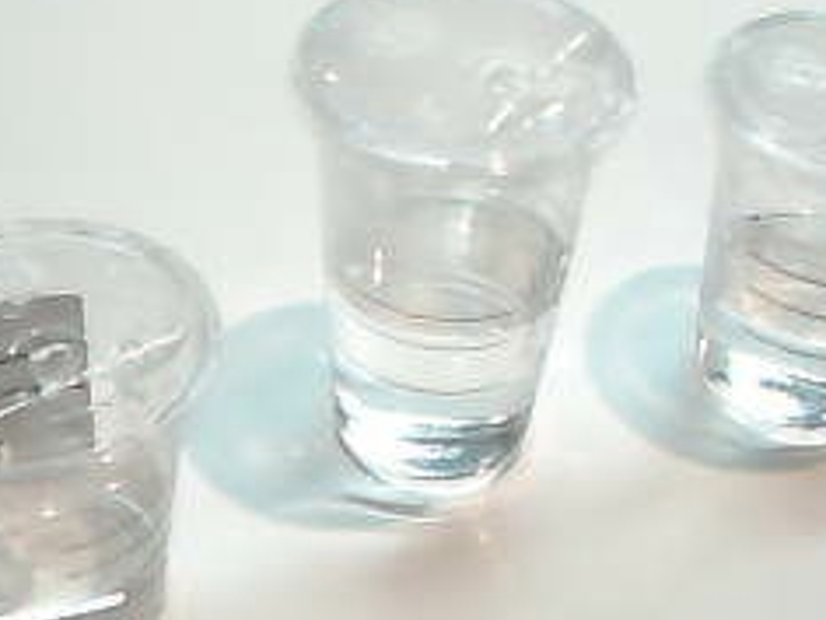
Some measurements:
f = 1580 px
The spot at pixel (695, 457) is 0 millimeters above the table.
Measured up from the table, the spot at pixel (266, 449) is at 0 millimeters.
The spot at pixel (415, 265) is 101 millimeters above the table.
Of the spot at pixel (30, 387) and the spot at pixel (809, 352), the spot at pixel (30, 387) is higher.
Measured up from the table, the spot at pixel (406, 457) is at 17 millimeters.
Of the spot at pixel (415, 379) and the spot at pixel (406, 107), the spot at pixel (415, 379) is lower.
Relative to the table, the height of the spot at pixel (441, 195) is 130 millimeters.
